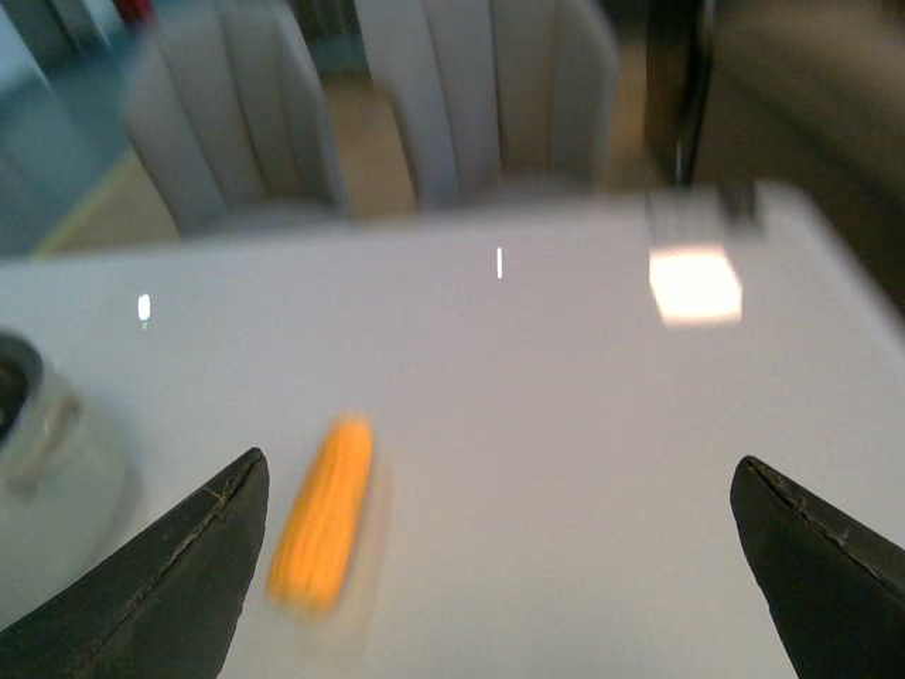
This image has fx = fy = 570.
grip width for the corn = 1.8 inches
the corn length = 5.5 inches
